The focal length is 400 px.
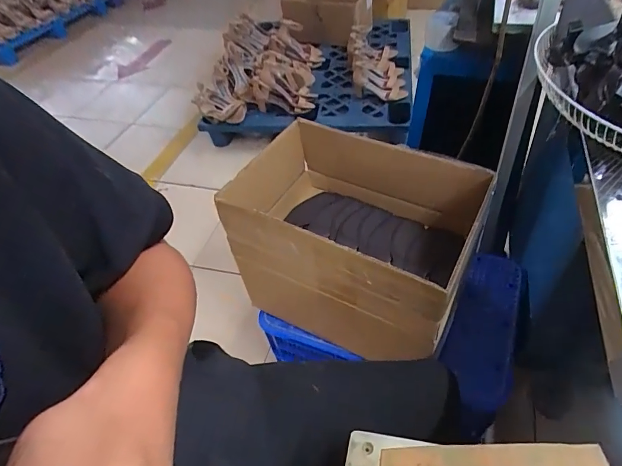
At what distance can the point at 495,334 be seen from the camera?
0.905 meters

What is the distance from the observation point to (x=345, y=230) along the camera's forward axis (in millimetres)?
927

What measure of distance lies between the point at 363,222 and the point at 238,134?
1.279 m

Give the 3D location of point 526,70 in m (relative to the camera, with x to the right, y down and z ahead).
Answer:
(0.418, -0.316, 0.729)

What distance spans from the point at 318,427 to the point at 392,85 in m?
1.854

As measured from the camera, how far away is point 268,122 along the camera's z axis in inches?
81.87

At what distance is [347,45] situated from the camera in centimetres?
236.1

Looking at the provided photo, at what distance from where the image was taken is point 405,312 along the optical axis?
2.165 feet

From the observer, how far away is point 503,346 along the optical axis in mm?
902

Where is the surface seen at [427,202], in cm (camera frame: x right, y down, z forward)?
(26.9, -7.1, 88.5)

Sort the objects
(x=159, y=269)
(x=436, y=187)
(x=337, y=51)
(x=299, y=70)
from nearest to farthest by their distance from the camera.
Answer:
(x=159, y=269) → (x=436, y=187) → (x=299, y=70) → (x=337, y=51)

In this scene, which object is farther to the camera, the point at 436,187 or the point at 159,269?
the point at 436,187

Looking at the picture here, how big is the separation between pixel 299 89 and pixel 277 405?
1.842m

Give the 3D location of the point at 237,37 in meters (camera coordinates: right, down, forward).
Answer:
(-0.446, -1.225, 2.564)

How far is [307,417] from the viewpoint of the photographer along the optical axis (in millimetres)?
500

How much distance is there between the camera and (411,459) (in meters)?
0.263

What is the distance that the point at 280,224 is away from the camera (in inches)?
27.70

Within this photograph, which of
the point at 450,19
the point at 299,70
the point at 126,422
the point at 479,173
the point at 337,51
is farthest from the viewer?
the point at 337,51

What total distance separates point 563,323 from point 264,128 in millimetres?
1663

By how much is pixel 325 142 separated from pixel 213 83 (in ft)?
5.206

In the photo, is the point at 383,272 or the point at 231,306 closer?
the point at 383,272

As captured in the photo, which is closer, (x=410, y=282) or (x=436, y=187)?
(x=410, y=282)

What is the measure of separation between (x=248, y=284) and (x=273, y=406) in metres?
0.424
